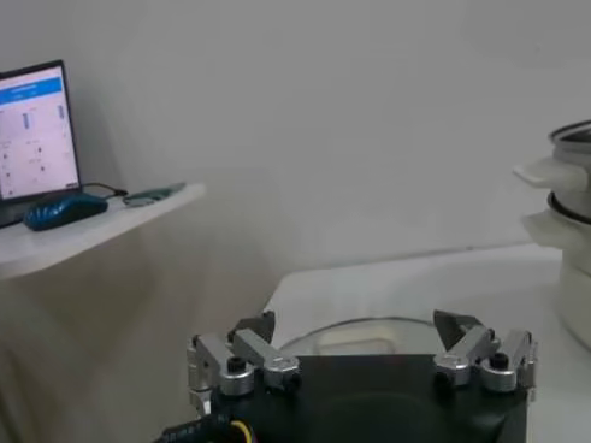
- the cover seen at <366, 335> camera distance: 0.510 meters
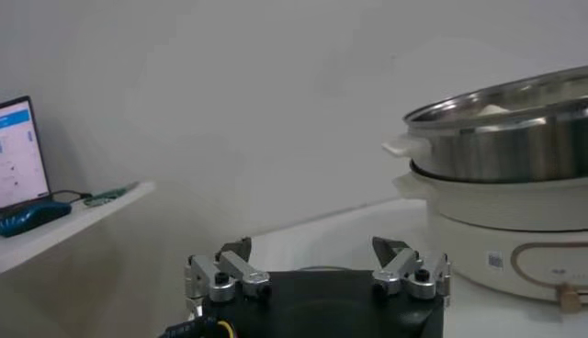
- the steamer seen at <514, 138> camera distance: 0.288 meters
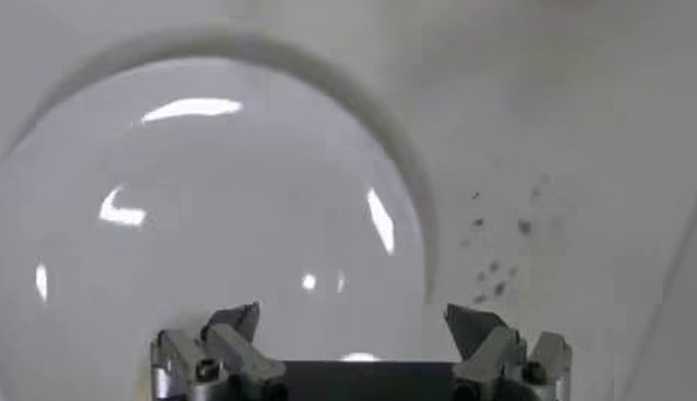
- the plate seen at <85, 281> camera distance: 0.354 meters
